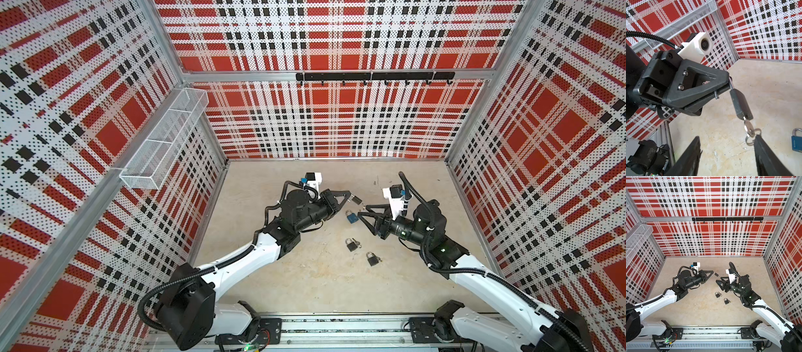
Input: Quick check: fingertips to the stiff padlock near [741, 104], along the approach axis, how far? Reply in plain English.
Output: Depth-wise, along the approach, the stiff padlock near [741, 104] lies in front of the fingers by 1.9 cm.
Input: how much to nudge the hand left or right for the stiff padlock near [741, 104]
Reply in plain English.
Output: For the fingers to line up with the stiff padlock near [741, 104], the hand should shift 1.7 cm to the right.
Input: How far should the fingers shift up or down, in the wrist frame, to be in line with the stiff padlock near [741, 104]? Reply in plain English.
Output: Viewed through the wrist-mounted camera, the stiff padlock near [741, 104] is displaced vertically from the gripper's boresight by 2.7 cm up.
